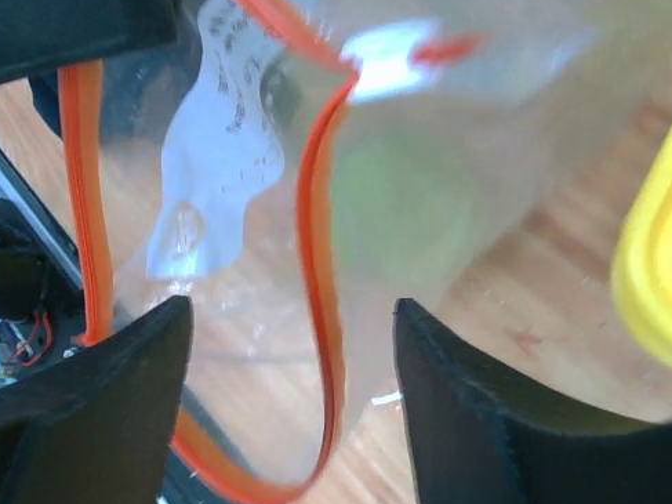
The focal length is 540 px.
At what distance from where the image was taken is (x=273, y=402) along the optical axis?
1.316 feet

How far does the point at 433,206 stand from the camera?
37.8 centimetres

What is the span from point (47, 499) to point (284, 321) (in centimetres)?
33.8

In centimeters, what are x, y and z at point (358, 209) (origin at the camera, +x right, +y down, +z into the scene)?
(1.6, -3.2, 39.7)

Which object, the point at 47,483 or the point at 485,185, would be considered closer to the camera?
the point at 47,483

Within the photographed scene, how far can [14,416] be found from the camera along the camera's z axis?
0.222ft

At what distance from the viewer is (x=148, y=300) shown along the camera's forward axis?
0.450 m

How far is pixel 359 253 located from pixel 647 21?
241 mm

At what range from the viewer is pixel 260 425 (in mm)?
402

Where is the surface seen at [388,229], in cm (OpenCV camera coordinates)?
(3.7, -1.6, 38.8)

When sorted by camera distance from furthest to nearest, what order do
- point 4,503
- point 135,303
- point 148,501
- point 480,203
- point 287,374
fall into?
point 135,303
point 287,374
point 480,203
point 148,501
point 4,503

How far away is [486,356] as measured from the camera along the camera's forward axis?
10.3 cm

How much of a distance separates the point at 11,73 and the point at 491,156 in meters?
0.307

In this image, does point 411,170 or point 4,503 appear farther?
point 411,170

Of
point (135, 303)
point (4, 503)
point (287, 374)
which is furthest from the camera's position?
point (135, 303)

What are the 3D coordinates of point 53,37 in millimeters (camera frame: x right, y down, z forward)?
(-69, -52, 126)

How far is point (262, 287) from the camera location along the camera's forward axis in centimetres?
41.7

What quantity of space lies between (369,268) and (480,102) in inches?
5.54

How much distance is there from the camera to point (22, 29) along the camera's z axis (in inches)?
4.86

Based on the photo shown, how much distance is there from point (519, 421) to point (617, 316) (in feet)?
0.997

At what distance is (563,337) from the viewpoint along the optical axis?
0.340 metres

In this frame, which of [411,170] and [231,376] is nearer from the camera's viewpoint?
[411,170]

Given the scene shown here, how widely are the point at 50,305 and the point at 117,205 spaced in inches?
4.44
